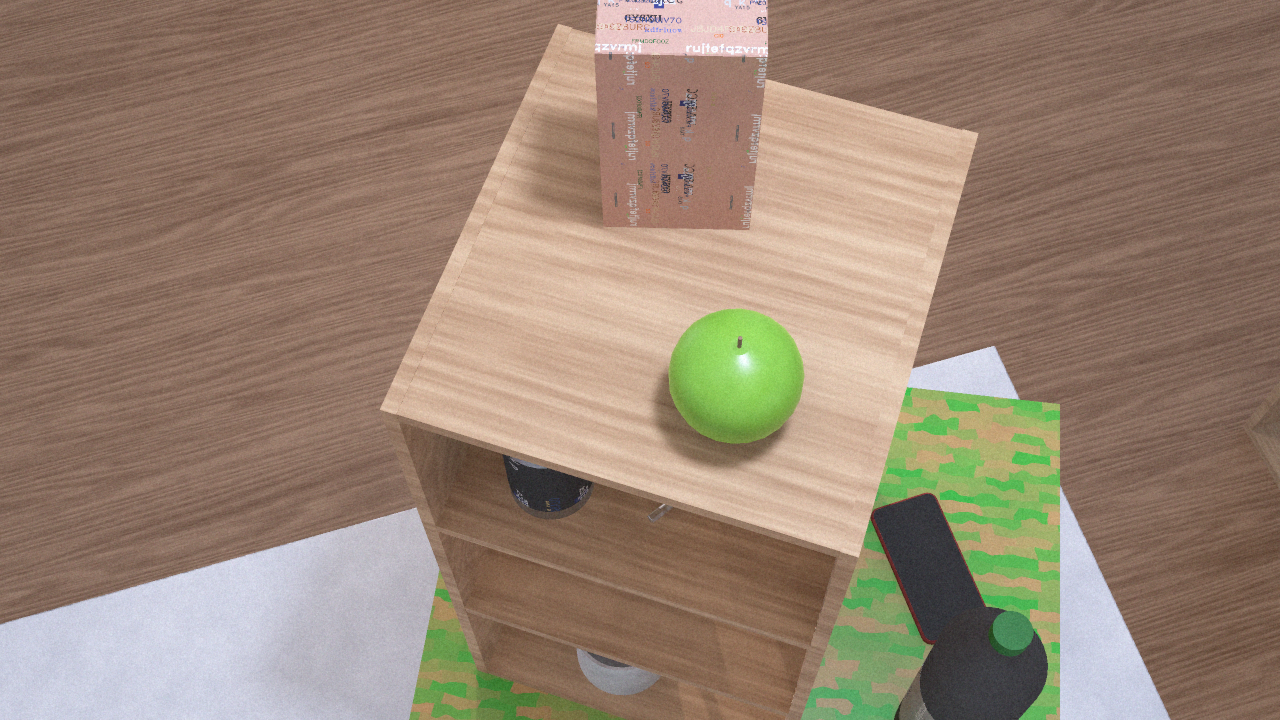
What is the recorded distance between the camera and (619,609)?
122.6cm

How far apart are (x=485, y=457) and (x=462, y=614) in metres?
0.22

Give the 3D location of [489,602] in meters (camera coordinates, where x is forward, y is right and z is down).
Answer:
(1.230, -0.125, 0.201)

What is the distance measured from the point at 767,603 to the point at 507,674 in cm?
43.3

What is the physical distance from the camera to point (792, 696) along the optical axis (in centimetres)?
119.2

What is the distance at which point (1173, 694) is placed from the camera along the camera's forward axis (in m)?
2.23

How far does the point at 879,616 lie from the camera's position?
142.5cm

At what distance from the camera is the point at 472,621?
127.1cm

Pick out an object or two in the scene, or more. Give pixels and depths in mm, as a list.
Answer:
- phone (926, 562): 1442 mm

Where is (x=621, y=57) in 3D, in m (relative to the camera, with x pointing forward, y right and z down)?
(0.808, -0.010, -0.165)

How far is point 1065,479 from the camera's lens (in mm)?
2390

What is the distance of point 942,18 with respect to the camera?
111.54 inches

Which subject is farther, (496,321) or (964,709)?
(964,709)

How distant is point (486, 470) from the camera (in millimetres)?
1083

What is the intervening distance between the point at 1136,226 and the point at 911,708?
1574 mm

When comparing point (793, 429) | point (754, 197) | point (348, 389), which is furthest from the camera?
point (348, 389)

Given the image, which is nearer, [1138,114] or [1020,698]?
[1020,698]

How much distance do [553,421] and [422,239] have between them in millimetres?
1764
